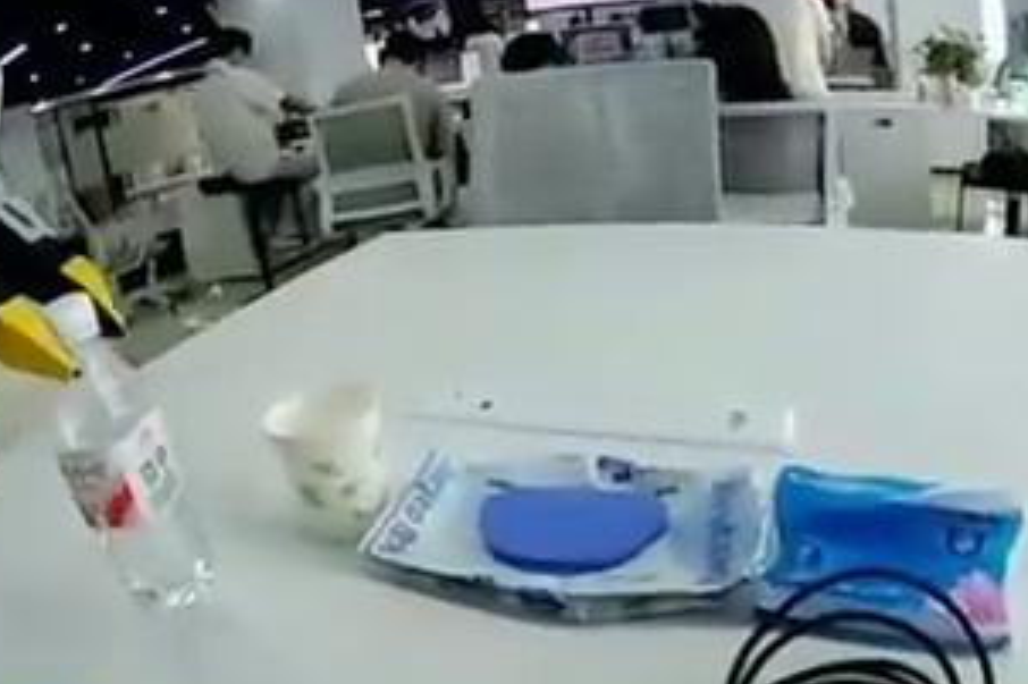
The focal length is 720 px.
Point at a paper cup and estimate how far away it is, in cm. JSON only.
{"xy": [325, 447], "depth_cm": 43.0}
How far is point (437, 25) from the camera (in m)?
3.373
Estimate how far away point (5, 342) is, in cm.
26.4
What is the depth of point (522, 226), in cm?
117.2
